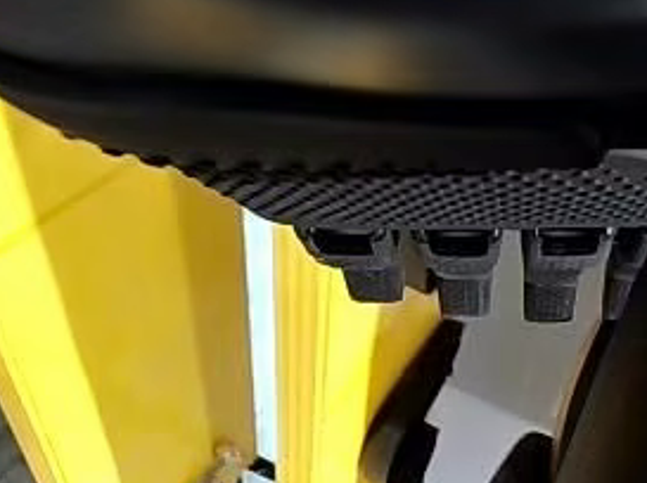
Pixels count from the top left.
Query: How far away from the viewer does point (340, 221) sit, in mm? Tell me briefly.
Result: From the viewpoint of this photo, point (340, 221) is 103 millimeters away.
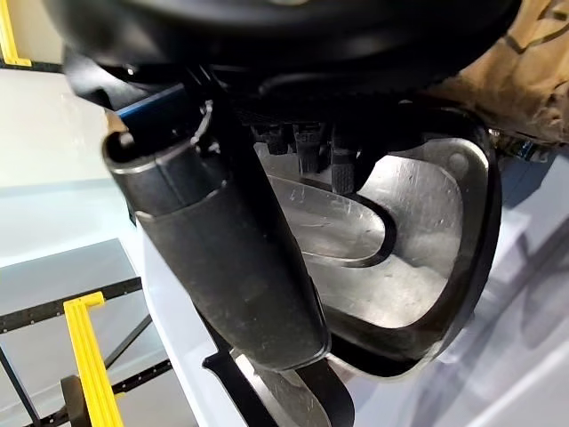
Query: How far away from the viewer does point (446, 200) sit, in mm? Tell me briefly.
Result: From the viewpoint of this photo, point (446, 200) is 128 millimeters away.
